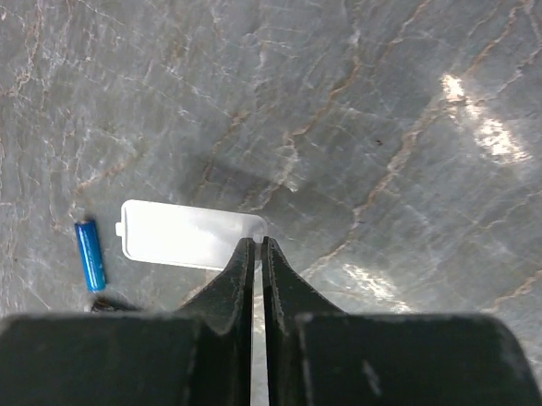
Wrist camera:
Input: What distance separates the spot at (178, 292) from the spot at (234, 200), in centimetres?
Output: ~6.7 cm
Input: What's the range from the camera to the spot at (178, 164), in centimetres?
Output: Looks like 17.7 cm.
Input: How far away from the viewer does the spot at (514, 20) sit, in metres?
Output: It's roughly 0.122 m from the lens.
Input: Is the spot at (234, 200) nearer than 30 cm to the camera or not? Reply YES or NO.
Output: YES
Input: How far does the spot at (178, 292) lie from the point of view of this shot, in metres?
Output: That's 0.199 m.
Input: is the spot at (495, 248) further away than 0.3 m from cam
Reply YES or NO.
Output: NO
